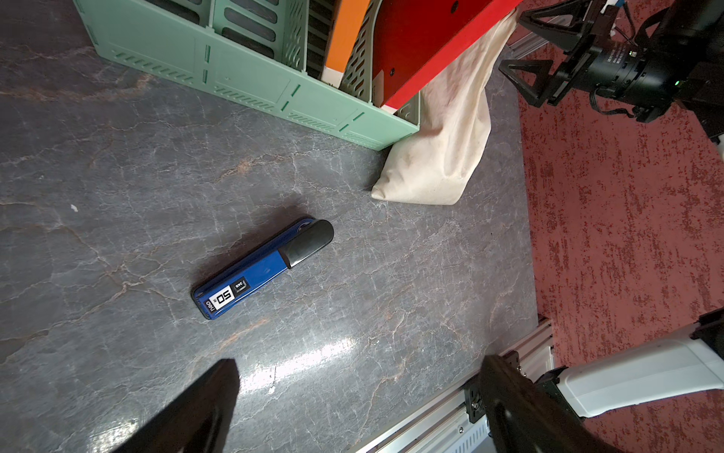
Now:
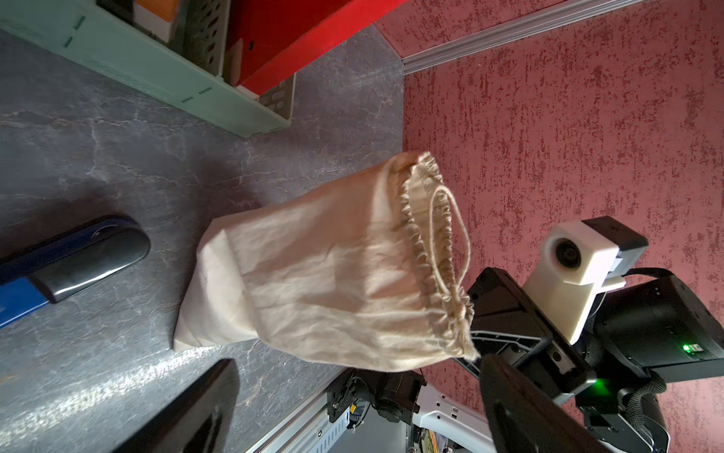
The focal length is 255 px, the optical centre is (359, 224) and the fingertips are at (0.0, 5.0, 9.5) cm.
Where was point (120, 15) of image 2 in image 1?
[317, 78]
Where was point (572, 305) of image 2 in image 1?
out of view
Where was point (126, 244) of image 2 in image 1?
[322, 230]
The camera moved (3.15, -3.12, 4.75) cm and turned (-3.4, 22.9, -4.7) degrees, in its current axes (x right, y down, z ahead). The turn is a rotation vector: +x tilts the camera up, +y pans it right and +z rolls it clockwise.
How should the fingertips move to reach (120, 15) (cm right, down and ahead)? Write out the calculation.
Match in image 1: (317, 78)
Lens distortion: small
Corrected for the turn = (317, 78) rotated by (3.4, -22.9, 4.7) degrees = (210, 23)
Disparity in x = 210 - 120 = 90 px
Pixels from centre = 210 - 359 = -149 px
Depth = (focal length * move right - pixels from centre * move ahead) / disparity = (255 * 3.15 - (-149) * 4.75) / 90 = (803.25 - (-707.75)) / 90 = 1511 / 90 = 16.8 cm
Right of the camera ≈ -15.8 cm
Down from the camera ≈ -13.0 cm
Offset = (right, down, depth) - fingertips = (-15.8, -13.0, 16.8) - (0.0, 5.0, 9.5) = (-15.8, -18.0, 7.3) cm
Between the fingers? no
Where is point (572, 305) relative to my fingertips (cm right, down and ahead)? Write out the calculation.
Match in image 1: out of view, so can't triangulate
Depth ≈ 18.5 cm
Right of the camera ≈ 15.5 cm
Down from the camera ≈ 5.5 cm
Offset = (right, down, depth) - fingertips = (15.5, 5.5, 18.5) - (0.0, 5.0, 9.5) = (15.5, 0.5, 9.0) cm
Between the fingers? no
